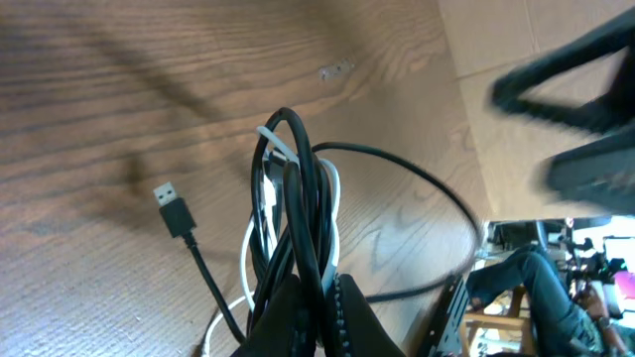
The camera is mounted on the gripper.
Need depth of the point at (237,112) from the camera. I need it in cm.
around 29.7 cm

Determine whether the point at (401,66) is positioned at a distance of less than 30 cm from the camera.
no

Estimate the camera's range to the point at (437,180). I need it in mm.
around 634 mm

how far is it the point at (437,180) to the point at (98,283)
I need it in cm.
around 57.3 cm

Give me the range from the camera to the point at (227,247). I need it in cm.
around 27.3 cm

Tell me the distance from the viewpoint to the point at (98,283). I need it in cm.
around 20.2 cm

